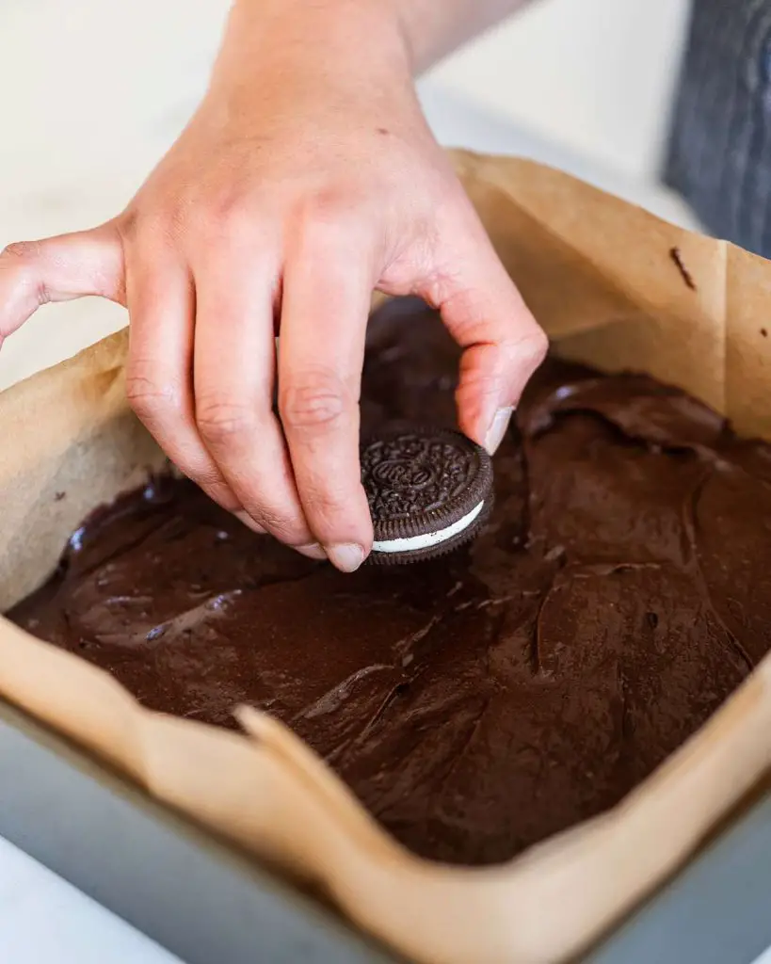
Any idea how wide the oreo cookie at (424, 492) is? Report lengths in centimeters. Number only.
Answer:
4.1
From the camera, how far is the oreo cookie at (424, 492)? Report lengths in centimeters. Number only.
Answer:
44.8
